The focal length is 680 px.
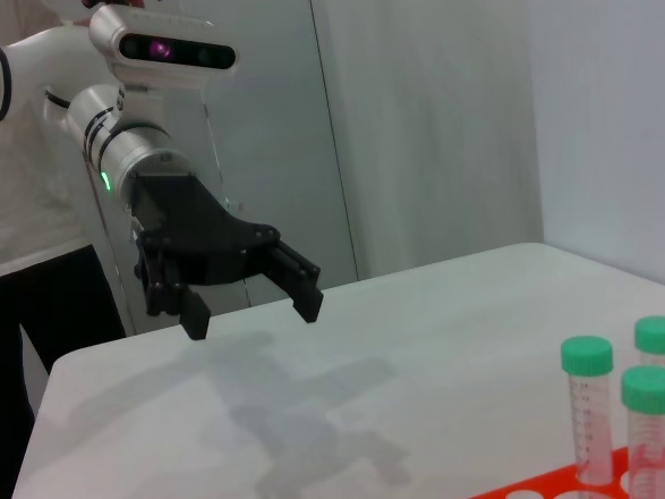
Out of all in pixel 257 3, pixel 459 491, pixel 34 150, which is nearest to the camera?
pixel 459 491

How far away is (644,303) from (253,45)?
1.468 meters

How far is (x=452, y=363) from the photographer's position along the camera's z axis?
0.607 meters

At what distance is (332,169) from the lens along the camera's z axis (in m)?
2.023

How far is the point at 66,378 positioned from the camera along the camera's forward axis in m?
0.711

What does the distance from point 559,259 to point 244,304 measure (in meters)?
1.483

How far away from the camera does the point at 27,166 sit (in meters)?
1.086

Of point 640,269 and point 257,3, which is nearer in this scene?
point 640,269

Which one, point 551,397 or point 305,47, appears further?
point 305,47

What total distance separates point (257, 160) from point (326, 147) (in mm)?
204

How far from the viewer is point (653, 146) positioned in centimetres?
68.0

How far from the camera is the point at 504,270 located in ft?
2.711

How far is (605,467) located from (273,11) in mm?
1761

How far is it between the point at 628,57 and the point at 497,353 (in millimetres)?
324

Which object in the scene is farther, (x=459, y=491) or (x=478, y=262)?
(x=478, y=262)

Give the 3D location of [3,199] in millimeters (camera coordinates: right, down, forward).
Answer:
(-502, -77, 1061)

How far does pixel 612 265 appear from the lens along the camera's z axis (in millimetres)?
785

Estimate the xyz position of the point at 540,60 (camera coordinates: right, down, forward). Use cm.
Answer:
(25.0, -22.6, 83.0)

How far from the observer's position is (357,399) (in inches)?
22.44

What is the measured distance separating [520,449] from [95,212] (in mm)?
1678

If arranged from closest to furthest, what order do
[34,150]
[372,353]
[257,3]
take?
[372,353] → [34,150] → [257,3]

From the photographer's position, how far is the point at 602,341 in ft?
0.971

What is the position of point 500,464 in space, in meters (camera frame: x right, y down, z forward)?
(0.111, 0.142, 0.455)
